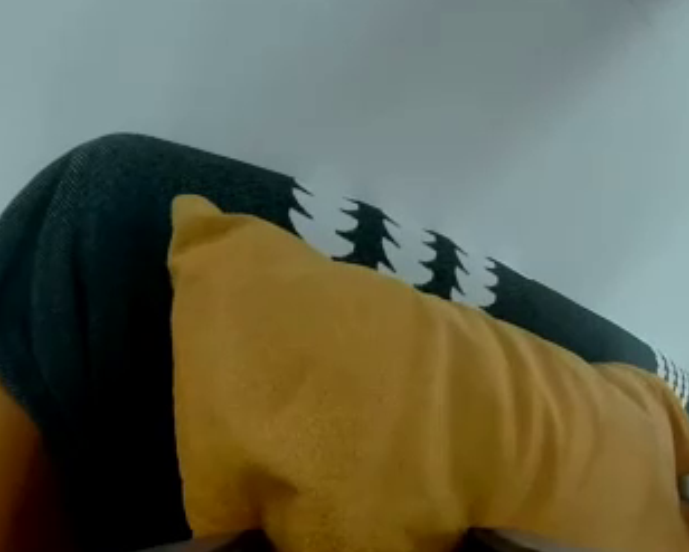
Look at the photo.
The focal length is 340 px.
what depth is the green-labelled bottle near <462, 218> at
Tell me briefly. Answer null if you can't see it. null
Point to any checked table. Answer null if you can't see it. null
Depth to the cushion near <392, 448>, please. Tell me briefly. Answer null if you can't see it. The distance between the lens and the cushion near <392, 448> is 83 millimetres.
